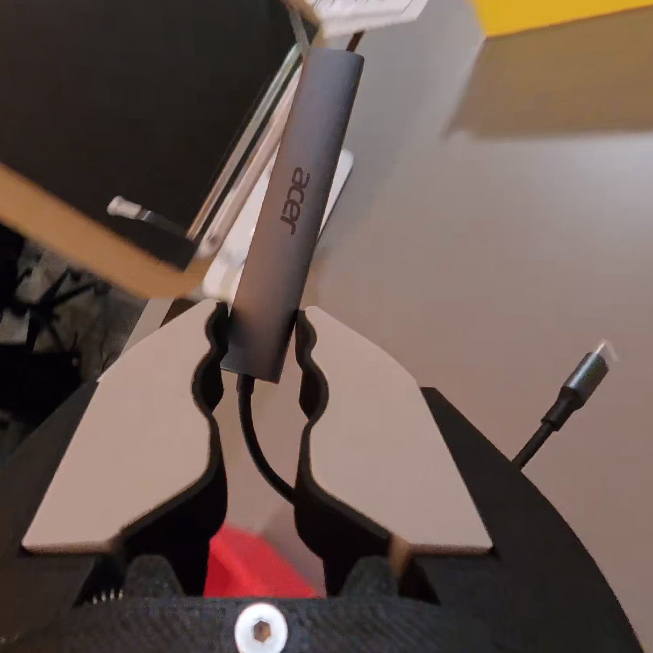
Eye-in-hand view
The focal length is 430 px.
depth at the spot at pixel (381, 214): 50.1 centimetres.
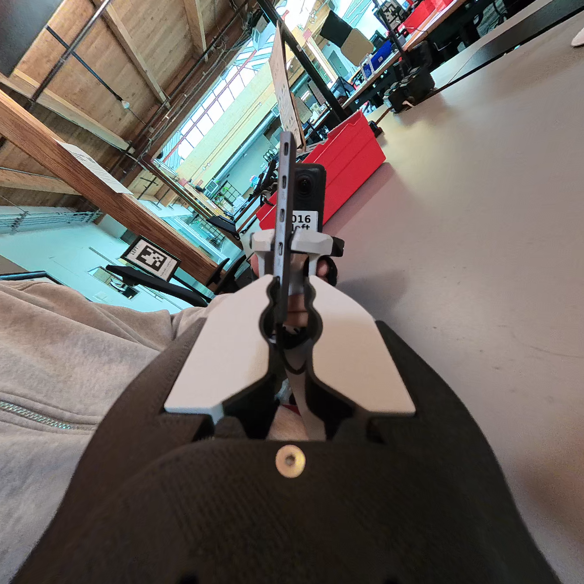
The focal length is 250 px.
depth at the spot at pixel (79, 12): 275.2 centimetres.
